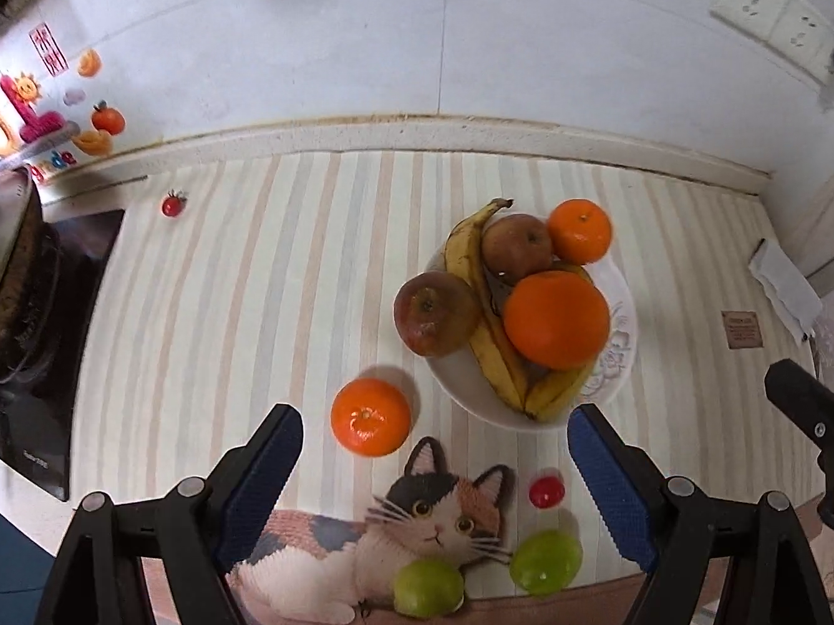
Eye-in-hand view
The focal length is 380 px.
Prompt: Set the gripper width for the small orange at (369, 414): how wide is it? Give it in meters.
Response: roughly 0.062 metres

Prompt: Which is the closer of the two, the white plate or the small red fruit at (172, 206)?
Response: the white plate

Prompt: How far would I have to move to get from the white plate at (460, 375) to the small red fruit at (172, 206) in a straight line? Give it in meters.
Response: roughly 0.399 metres

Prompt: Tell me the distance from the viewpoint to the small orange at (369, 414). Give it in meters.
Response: roughly 0.273 metres

